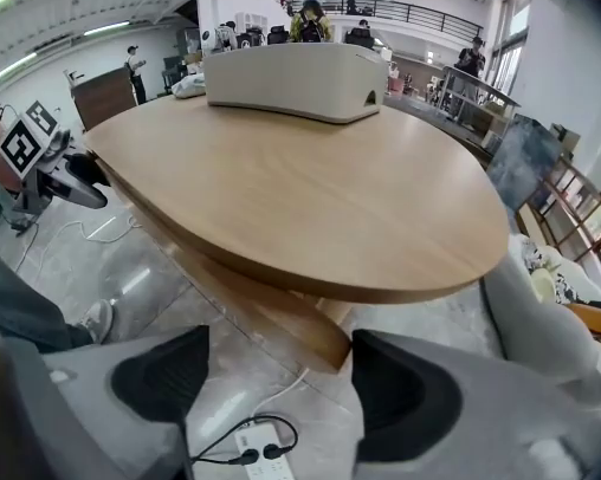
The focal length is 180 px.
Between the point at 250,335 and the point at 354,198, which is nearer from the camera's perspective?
the point at 354,198

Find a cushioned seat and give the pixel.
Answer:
(555, 311)

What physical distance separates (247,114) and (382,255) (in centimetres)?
23.3

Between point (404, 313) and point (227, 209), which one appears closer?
point (227, 209)

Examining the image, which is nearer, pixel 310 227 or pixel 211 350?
pixel 310 227

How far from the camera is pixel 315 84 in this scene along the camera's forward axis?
15.7 cm

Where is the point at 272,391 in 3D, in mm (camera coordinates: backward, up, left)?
(-343, -361, 55)

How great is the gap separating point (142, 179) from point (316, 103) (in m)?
0.186

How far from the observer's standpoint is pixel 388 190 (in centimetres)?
10.3

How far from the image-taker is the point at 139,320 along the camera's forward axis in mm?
381

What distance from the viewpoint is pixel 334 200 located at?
0.091m

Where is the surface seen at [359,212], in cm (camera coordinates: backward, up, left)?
(-8.7, 1.4, -2.9)

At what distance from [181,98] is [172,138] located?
414 mm

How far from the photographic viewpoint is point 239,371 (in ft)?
1.189

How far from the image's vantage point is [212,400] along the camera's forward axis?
0.306 m

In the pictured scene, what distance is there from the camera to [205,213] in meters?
0.076

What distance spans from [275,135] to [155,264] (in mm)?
640

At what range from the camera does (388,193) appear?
0.331 ft
